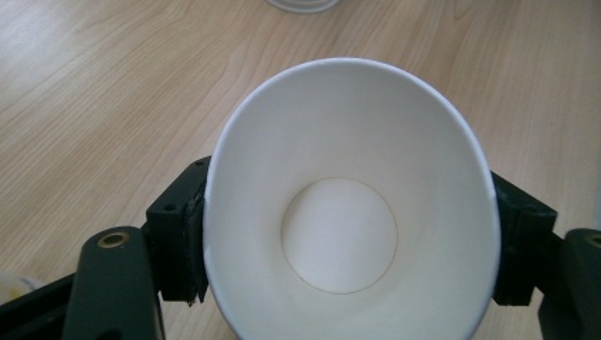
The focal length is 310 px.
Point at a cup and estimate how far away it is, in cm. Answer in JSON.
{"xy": [350, 206], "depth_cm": 12.7}
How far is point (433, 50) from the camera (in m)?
0.232
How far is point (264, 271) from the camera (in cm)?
9.3
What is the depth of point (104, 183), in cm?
16.6
